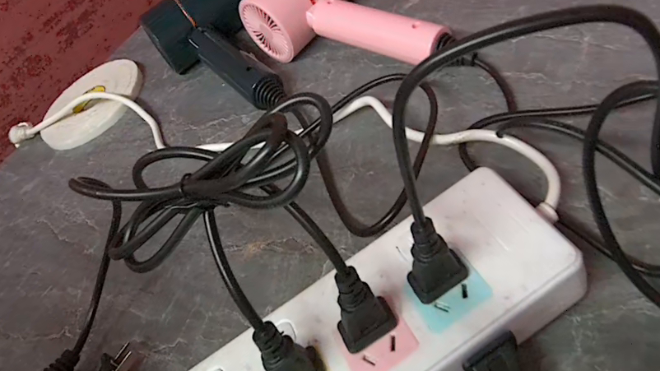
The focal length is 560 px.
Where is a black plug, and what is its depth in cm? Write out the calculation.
Position in the image: (369, 320)
Edges: (336, 273), (376, 341)
Span in the image = √((376 − 336)² + (341 − 273)²) = 79 px
True span ≈ 3.9 cm
Distance = focal length × true span ÷ span in the image = 560 × 3.9 ÷ 79 = 27.6 cm
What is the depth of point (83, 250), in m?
0.46
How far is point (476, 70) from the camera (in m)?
0.42
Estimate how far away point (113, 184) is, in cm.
50.2
